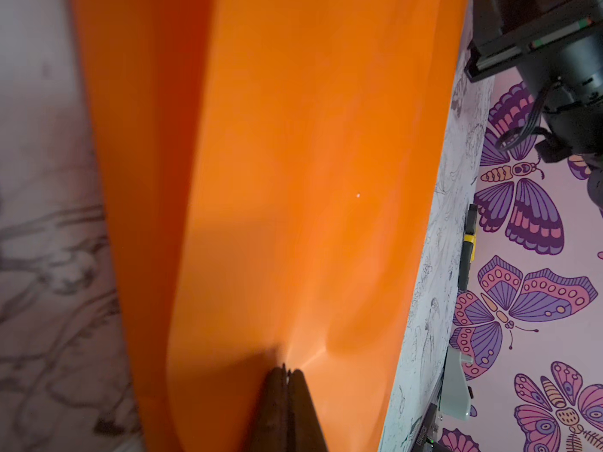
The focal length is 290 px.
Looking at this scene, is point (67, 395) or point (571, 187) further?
point (571, 187)

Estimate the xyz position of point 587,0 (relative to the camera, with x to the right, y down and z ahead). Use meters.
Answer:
(0.170, -0.126, 0.181)

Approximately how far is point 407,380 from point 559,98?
0.877 feet

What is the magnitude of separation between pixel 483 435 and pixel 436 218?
0.61 meters

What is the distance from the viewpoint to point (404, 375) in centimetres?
28.5

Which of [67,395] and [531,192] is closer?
[67,395]

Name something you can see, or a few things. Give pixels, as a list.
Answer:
- orange paper (291, 193)

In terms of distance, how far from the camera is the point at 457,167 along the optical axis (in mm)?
361

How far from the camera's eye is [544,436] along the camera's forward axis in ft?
1.97

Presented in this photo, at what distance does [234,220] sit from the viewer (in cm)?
6.6

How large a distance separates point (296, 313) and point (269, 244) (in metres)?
0.03

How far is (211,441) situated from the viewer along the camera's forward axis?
0.07 m

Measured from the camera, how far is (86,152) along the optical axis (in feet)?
0.14

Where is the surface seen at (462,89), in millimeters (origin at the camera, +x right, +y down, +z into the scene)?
(166, -133, 307)

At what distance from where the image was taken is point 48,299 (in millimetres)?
42

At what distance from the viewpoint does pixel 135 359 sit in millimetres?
55

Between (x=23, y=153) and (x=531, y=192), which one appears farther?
(x=531, y=192)

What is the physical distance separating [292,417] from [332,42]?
0.09m
